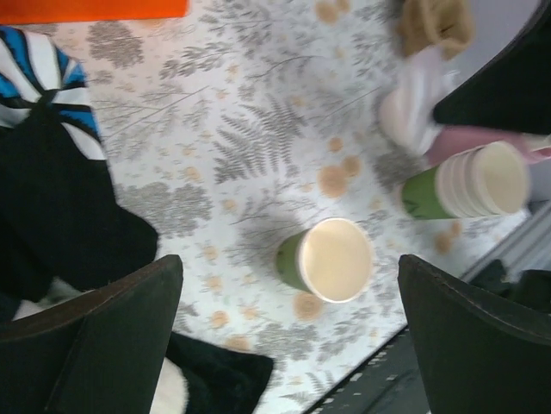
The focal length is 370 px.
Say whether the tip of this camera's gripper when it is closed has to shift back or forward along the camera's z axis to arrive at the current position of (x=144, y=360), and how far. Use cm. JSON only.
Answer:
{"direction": "back", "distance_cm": 3.7}

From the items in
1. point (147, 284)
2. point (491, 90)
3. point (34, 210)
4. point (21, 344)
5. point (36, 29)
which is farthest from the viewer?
point (36, 29)

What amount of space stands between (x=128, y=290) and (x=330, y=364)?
429 millimetres

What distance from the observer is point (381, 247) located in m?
0.536

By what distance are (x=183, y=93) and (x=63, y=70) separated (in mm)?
134

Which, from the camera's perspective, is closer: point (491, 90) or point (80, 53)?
point (491, 90)

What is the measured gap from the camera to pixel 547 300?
1.449ft

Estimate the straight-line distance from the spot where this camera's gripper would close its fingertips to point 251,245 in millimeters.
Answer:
315

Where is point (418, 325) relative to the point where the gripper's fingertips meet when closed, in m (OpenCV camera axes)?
(0.042, 0.020, -0.027)

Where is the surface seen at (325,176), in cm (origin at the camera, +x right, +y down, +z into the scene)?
(7.1, -4.3, 51.8)

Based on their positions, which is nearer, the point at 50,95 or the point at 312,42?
the point at 50,95

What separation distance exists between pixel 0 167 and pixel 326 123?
385mm

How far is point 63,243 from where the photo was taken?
0.313 m

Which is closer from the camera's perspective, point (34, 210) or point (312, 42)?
point (34, 210)

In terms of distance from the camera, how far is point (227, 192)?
1.508ft

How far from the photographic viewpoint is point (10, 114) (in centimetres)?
31.3

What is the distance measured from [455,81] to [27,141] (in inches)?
26.00

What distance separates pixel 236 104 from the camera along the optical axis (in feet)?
1.586

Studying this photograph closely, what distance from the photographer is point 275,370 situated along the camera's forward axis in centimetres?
44.7

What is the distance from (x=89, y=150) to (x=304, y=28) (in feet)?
1.134

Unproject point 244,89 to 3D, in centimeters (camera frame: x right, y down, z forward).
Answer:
(-4.1, -15.4, 49.1)

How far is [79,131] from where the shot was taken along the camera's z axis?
0.391 m

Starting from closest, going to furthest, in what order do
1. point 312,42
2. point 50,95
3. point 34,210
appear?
1. point 34,210
2. point 50,95
3. point 312,42

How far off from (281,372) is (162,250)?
206 mm

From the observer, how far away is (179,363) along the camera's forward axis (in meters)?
0.380

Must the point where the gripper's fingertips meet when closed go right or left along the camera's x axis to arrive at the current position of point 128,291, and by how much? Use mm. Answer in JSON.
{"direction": "left", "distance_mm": 47}

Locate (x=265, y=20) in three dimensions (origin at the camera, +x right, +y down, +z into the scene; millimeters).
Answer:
(-13, -261, 521)
